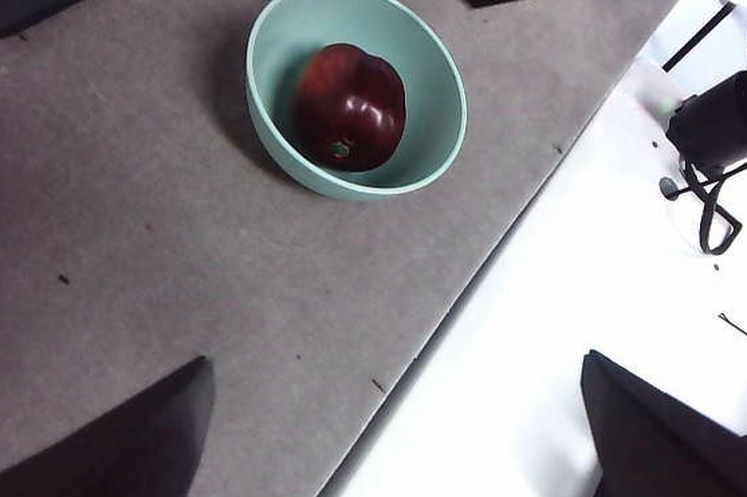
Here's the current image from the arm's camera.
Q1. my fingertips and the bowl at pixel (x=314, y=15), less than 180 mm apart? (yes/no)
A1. no

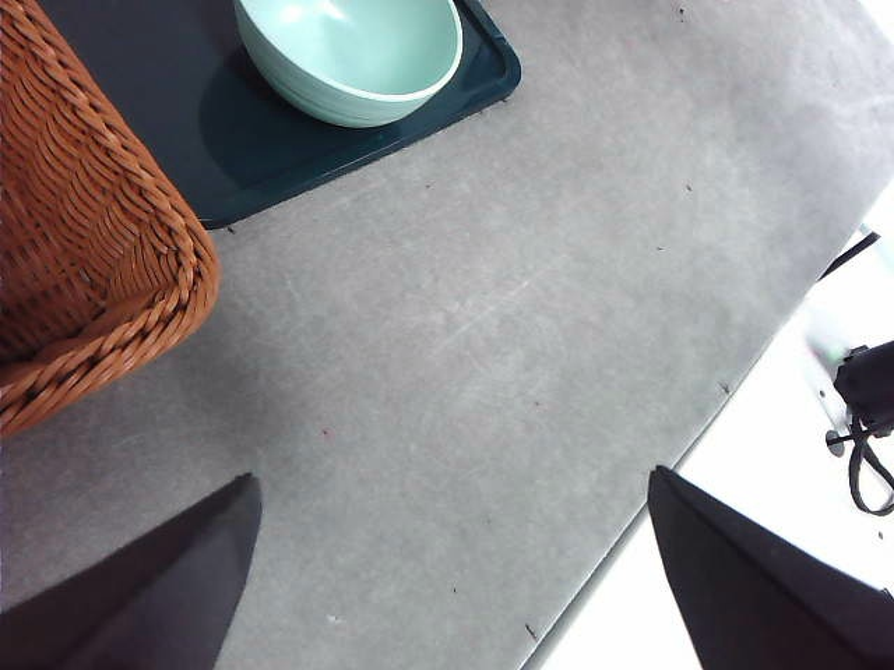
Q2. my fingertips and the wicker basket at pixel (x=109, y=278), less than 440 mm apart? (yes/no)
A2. yes

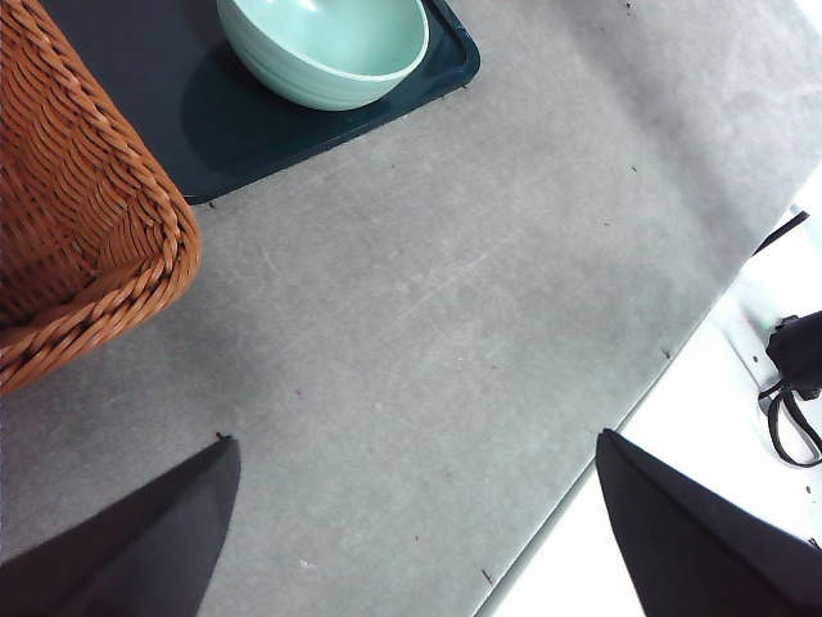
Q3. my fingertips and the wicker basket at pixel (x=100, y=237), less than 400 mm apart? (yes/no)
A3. yes

